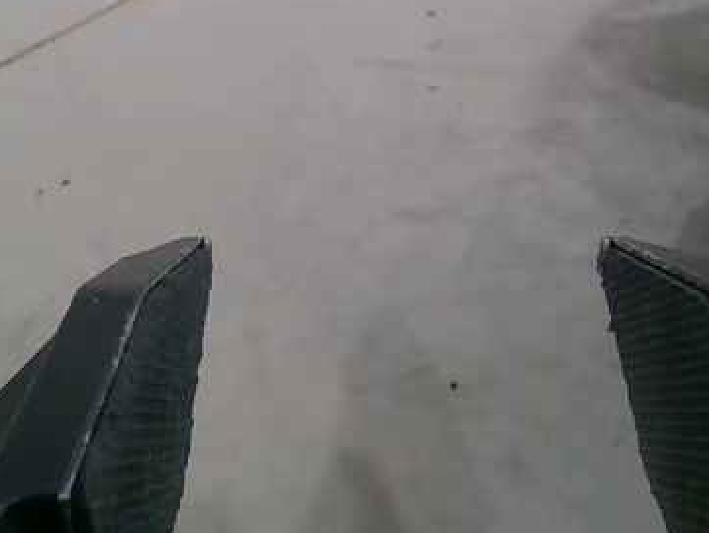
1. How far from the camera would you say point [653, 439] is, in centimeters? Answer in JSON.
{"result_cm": 9.5}
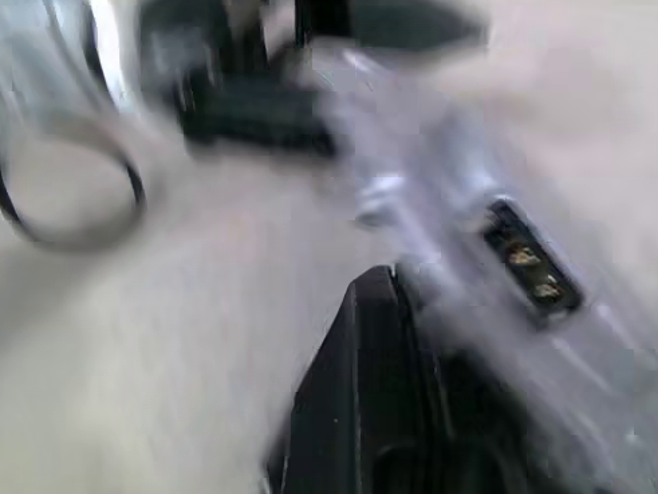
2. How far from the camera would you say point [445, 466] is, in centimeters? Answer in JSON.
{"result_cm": 6.1}
